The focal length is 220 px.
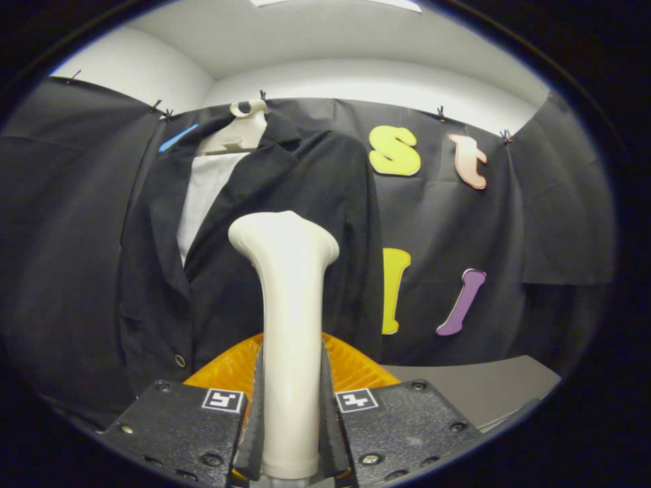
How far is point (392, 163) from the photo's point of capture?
0.70 m

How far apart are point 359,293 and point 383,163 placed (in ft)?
1.98

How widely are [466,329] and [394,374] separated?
1.554ft

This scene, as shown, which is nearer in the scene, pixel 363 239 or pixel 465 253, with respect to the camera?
pixel 363 239

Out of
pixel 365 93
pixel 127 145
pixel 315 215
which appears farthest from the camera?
pixel 365 93

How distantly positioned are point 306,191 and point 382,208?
48.5 centimetres

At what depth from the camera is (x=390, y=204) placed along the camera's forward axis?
68.7 cm

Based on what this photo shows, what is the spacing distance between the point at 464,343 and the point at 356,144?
841 millimetres

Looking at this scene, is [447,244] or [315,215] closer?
[315,215]

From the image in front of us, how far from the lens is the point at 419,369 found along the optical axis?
0.37 m

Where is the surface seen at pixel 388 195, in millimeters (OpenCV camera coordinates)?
(212, -183, 690)

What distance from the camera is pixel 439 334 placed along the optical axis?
64.0 cm

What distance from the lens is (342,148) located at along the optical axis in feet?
0.93

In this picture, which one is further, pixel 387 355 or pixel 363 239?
pixel 387 355

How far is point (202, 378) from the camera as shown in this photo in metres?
0.07

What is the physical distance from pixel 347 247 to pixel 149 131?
1223 millimetres

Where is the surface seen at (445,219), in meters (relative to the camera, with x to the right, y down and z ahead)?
(0.419, -0.097, 0.666)

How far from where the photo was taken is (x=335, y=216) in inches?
10.30

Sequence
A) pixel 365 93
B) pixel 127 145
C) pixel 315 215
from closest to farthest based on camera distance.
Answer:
pixel 315 215
pixel 127 145
pixel 365 93

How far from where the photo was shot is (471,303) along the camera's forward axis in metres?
0.63

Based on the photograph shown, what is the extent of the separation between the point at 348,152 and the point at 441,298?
0.63 metres

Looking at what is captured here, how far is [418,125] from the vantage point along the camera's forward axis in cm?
69.8

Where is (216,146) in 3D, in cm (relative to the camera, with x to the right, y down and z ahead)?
(-16.3, -17.8, 27.6)
